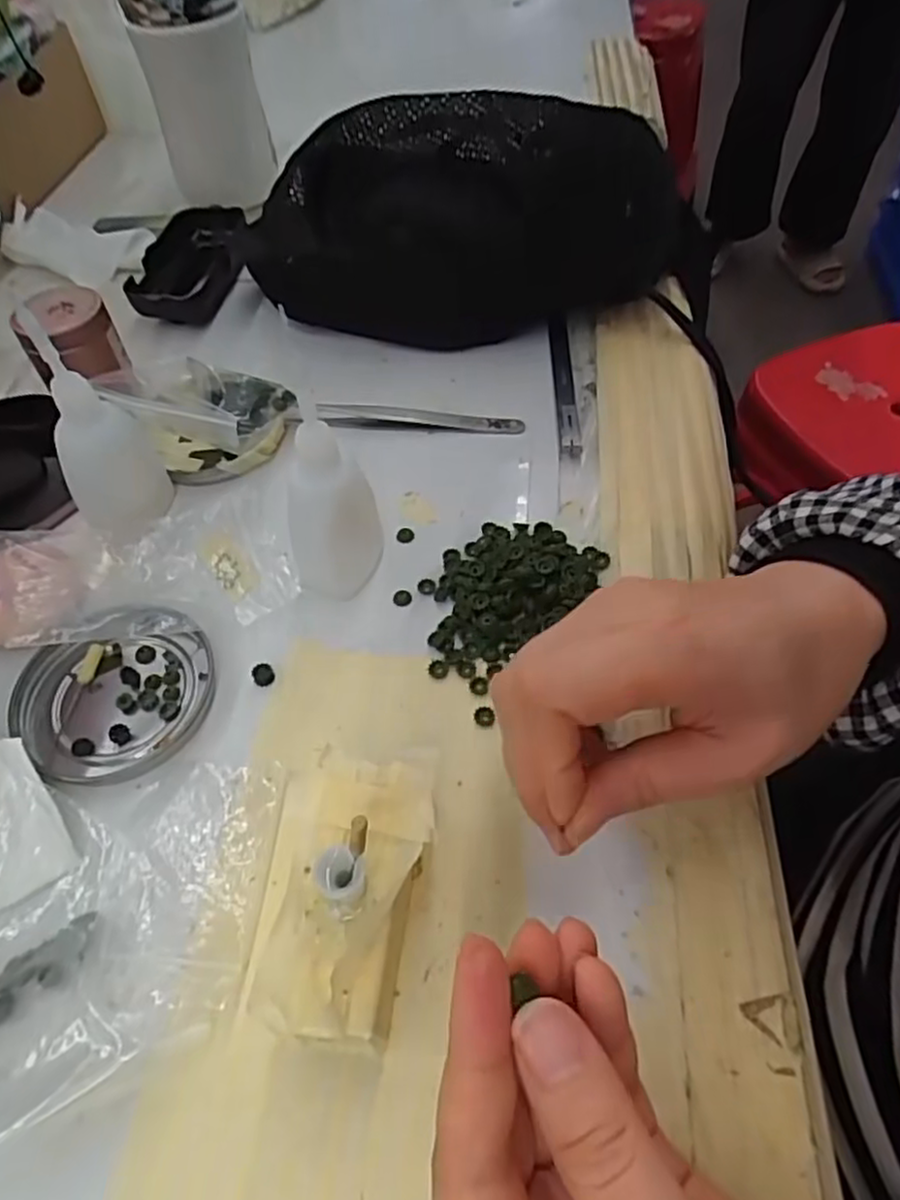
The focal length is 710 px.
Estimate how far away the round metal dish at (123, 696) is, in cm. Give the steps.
Edge pixels: (10, 696), (214, 696)
True size ≈ 8.3 cm
Size in pixels = 214 - 10 = 204 px
Depth = focal length · true size / size in pixels = 710 · 8.3 / 204 = 28.9 cm
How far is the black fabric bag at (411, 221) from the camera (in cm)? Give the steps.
Edge pixels: (123, 284), (703, 284)
True size ≈ 34.1 cm
Size in pixels = 703 - 123 = 580 px
Depth = focal length · true size / size in pixels = 710 · 34.1 / 580 = 41.7 cm
